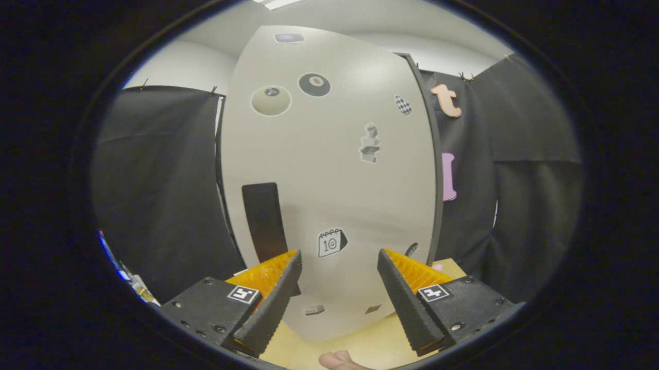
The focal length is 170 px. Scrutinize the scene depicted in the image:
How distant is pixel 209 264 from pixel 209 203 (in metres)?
0.453

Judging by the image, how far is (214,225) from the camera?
83.8 cm

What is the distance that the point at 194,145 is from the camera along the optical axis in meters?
0.724

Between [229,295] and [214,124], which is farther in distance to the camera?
[214,124]

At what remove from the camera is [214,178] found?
86.9 cm

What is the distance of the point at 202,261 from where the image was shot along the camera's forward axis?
0.705m

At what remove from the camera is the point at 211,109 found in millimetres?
793

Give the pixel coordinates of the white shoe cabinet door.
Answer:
(329,174)

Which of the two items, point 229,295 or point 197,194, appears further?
point 197,194

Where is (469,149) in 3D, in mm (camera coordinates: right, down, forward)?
(803, -288, 741)

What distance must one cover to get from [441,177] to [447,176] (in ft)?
2.066

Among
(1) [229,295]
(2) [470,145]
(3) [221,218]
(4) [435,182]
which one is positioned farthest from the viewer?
(3) [221,218]

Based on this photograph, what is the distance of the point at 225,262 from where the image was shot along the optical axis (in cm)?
84.9

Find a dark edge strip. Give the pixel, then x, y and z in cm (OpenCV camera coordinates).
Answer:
(436, 154), at (21.4, -9.0, 30.1)

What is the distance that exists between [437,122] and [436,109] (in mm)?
104

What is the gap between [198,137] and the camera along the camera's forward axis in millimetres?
743

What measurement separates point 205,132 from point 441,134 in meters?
1.443

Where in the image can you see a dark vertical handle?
(263,221)

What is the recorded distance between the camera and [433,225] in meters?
0.328

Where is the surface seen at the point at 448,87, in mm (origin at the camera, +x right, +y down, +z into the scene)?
(739, -784, 690)
